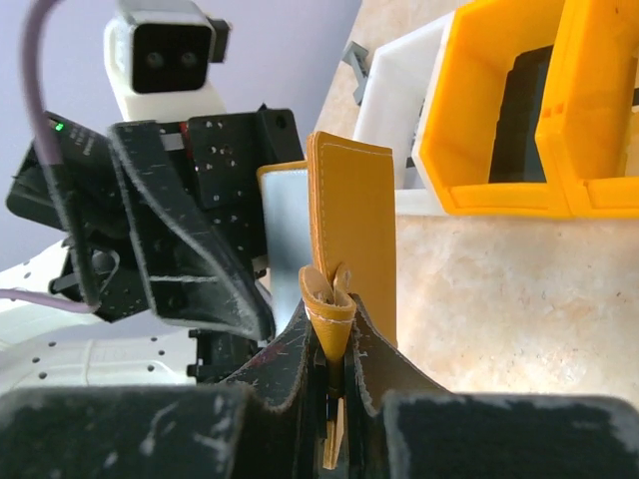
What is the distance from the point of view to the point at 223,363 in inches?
19.24

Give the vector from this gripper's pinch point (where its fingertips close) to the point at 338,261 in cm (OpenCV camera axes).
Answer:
(0.0, -1.5, -2.6)

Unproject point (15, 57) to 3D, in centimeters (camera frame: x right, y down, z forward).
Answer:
(-41.5, -24.9, 61.3)

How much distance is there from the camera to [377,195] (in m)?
0.135

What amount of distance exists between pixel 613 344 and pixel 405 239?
23.9 centimetres

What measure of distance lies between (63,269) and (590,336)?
0.397 meters

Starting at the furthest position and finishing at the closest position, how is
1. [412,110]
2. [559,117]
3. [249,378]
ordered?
[412,110]
[559,117]
[249,378]

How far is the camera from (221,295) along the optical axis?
186 mm

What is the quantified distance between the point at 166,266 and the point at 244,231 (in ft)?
0.126

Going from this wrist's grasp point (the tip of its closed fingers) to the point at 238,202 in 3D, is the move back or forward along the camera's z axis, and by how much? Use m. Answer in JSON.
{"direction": "forward", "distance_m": 0.062}

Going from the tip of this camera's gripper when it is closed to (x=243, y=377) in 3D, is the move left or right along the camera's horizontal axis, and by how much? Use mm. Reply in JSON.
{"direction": "left", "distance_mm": 19}

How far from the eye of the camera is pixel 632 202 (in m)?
0.253

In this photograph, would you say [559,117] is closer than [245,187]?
No

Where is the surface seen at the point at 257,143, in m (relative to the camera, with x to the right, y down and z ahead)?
(-0.032, -0.050, 0.226)

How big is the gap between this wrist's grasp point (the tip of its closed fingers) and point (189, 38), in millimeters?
161

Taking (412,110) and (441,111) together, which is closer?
(441,111)

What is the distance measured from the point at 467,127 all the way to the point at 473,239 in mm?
103

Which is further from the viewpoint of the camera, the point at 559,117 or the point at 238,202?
the point at 559,117

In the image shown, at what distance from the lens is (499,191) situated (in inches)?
12.98

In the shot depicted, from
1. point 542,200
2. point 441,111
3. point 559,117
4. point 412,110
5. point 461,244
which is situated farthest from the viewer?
point 412,110

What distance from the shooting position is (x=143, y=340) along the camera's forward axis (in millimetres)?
484

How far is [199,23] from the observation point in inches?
8.68

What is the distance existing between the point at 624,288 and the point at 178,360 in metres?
0.423

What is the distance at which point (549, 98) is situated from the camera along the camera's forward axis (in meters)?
0.273

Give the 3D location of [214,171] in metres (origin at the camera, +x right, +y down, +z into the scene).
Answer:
(-0.050, -0.033, 0.211)

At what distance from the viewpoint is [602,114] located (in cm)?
27.7

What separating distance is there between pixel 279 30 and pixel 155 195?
671 mm
